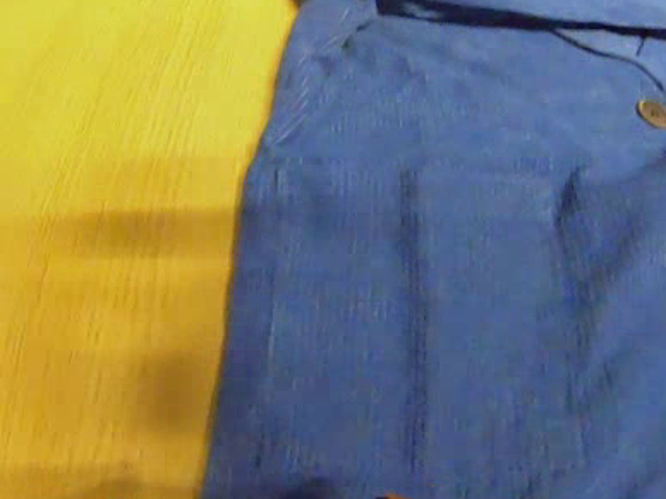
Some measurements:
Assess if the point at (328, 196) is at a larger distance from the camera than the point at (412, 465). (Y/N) Y.
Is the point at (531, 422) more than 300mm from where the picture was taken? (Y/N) N.
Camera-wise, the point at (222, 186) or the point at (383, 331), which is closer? The point at (383, 331) is nearer the lens.
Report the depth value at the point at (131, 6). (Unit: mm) The depth is 330mm.
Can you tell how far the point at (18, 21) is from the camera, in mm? 334mm.
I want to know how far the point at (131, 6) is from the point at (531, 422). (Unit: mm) I'd say 366mm.
